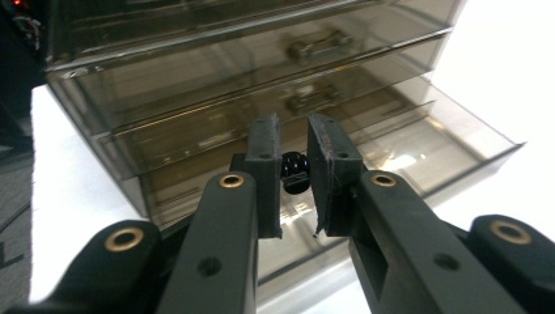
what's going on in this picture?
a dark robot gripper is reaching toward a see-through, smoky-tinted set of drawers on a white surface, with the bottom drawer pulled out.
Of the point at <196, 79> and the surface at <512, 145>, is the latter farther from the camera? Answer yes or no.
yes
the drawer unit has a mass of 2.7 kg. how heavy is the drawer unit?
2.7 kg
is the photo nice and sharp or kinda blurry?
kinda blurry
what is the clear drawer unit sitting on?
a white surface
